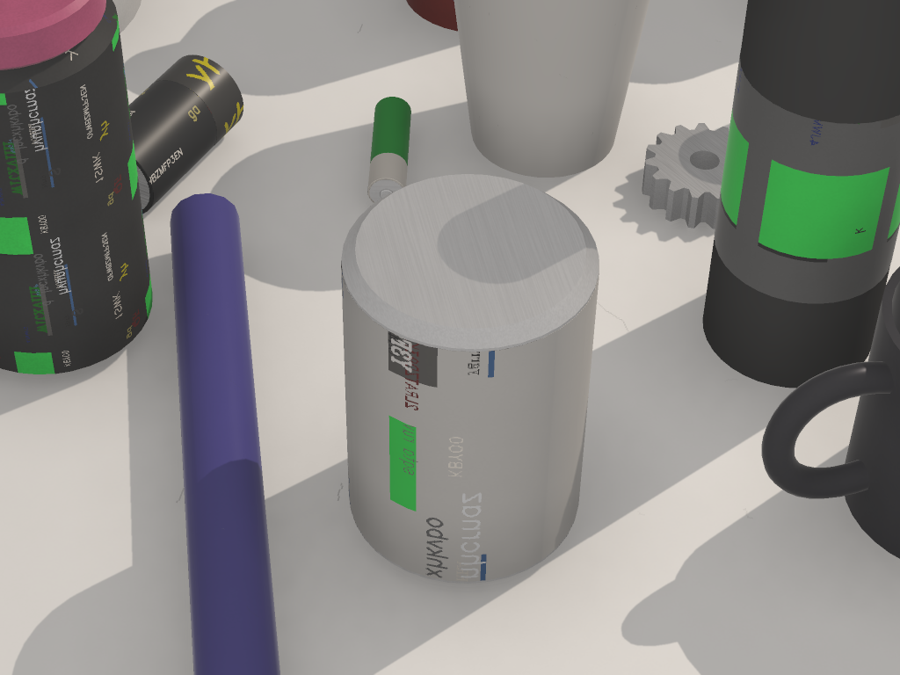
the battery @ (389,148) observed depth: 29.5 in
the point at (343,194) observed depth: 29.6 in
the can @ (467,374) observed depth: 21.7 in
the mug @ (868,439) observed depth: 24.3 in
